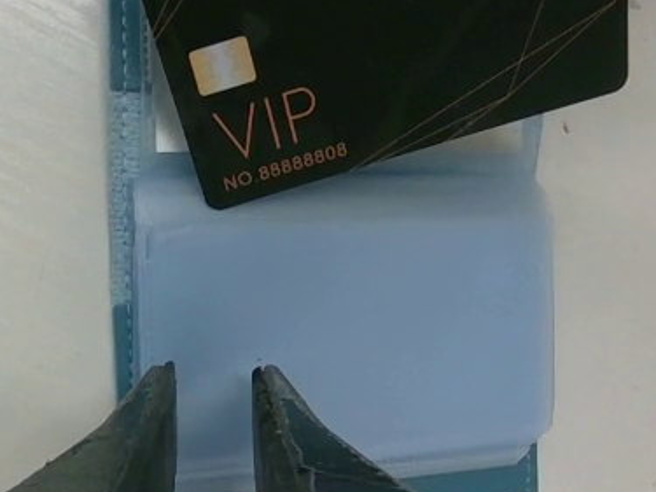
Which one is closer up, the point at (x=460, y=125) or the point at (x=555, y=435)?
The point at (x=460, y=125)
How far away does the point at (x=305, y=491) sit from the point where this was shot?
~8.4cm
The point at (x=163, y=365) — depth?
~14.7cm
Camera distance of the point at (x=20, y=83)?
~14.1cm
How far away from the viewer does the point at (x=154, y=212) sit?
~14.7cm
